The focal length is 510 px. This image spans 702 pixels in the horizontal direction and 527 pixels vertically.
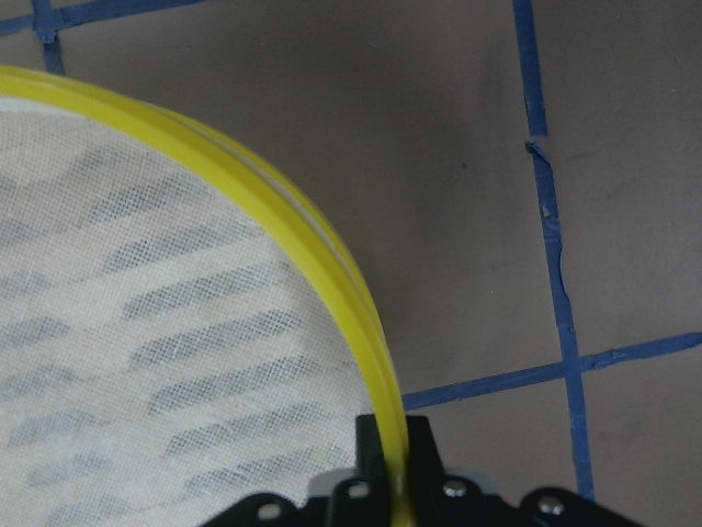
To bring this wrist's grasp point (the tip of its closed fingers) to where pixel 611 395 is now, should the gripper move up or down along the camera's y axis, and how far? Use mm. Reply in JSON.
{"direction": "down", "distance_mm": 21}

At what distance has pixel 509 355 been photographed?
29.6cm

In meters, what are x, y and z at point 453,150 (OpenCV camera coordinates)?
(0.054, -0.061, 0.277)

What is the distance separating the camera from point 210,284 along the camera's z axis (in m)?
0.159

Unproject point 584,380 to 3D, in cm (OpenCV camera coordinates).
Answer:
(13.6, 6.9, 30.1)

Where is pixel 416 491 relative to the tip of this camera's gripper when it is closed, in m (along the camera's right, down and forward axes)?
(0.003, -0.003, -0.038)

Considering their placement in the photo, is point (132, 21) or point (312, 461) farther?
point (132, 21)

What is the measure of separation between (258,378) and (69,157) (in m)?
0.087

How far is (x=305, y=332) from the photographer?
15.9cm

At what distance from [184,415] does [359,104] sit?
0.179 meters

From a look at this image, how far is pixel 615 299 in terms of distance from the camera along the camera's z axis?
294mm

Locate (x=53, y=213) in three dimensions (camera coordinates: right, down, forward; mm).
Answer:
(-91, -15, 154)

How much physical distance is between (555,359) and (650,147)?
13.0 centimetres

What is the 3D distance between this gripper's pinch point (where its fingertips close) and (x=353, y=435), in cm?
1.2

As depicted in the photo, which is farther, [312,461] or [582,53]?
[582,53]

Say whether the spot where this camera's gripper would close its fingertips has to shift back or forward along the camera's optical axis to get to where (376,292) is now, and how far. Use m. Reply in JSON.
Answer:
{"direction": "forward", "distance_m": 0.126}

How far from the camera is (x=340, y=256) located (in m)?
0.142

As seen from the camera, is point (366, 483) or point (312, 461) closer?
point (366, 483)

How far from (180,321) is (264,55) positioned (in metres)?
0.163

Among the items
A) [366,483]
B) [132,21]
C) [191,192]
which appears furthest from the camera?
[132,21]

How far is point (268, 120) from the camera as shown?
269mm

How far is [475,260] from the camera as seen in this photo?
0.287 m

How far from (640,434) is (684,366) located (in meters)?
0.049

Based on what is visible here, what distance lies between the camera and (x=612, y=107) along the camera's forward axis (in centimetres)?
27.8

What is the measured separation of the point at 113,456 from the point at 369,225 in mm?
166

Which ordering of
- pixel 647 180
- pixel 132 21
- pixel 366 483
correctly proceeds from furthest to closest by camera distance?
pixel 647 180 → pixel 132 21 → pixel 366 483

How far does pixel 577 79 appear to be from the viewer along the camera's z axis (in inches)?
10.82
